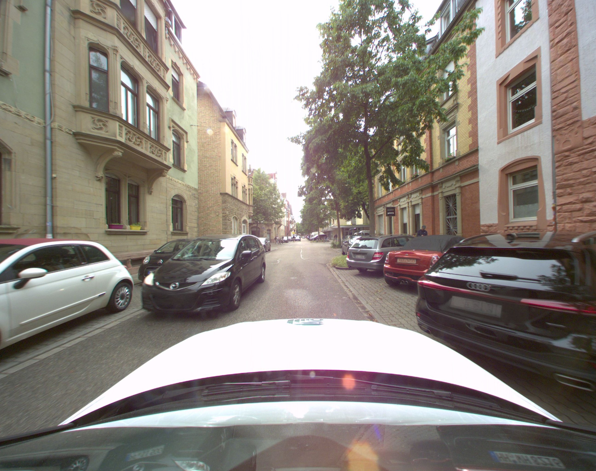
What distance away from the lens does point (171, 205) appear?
1191 centimetres

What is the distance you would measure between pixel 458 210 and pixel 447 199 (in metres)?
1.36

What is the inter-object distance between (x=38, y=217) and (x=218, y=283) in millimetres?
5626

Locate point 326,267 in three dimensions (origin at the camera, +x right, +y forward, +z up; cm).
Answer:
(113, 1045, -153)

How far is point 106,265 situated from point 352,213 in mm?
33646

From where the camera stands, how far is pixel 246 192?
27612 millimetres

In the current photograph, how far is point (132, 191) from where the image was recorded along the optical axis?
31.5ft

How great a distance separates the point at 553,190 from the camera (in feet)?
22.9

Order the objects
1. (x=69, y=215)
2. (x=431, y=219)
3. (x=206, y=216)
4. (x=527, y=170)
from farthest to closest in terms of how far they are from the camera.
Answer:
(x=206, y=216), (x=431, y=219), (x=527, y=170), (x=69, y=215)

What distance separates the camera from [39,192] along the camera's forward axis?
5900mm

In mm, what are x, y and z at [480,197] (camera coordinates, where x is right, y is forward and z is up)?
(8040, 10075, 1625)

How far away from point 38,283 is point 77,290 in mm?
587

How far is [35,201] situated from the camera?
5.81 metres

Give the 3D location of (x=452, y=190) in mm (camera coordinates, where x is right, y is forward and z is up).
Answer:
(8062, 11964, 2282)

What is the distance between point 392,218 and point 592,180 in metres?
15.2

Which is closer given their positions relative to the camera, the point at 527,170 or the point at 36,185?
the point at 36,185

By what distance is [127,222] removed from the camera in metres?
8.61

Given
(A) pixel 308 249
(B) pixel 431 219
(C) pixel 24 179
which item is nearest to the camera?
(C) pixel 24 179

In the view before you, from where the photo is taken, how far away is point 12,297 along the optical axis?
9.00 feet

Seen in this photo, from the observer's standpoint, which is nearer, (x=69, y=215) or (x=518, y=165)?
(x=69, y=215)

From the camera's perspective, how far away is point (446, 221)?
41.5ft

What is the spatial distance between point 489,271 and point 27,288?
5509mm

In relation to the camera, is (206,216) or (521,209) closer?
(521,209)
